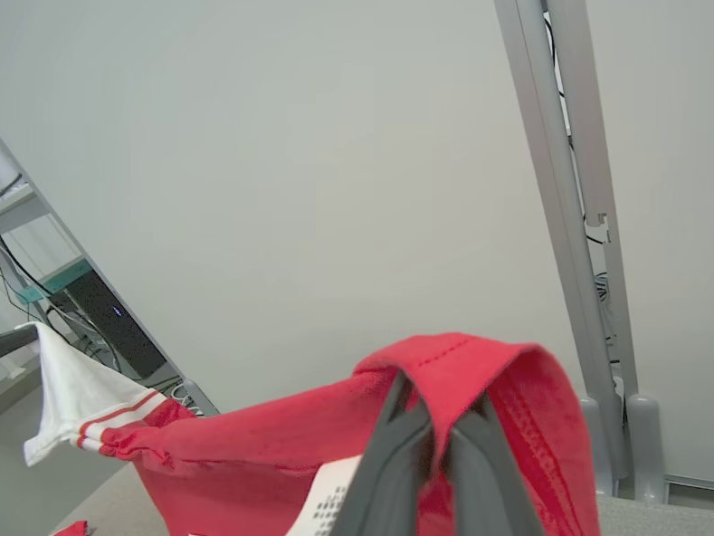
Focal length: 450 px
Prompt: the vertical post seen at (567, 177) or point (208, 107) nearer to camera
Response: vertical post seen at (567, 177)

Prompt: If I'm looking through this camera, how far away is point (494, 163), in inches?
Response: 17.7

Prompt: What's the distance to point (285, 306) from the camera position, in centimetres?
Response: 77.2

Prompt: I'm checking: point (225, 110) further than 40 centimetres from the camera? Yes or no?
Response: Yes

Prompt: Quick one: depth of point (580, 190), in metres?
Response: 0.407

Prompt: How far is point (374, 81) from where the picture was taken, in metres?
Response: 0.488

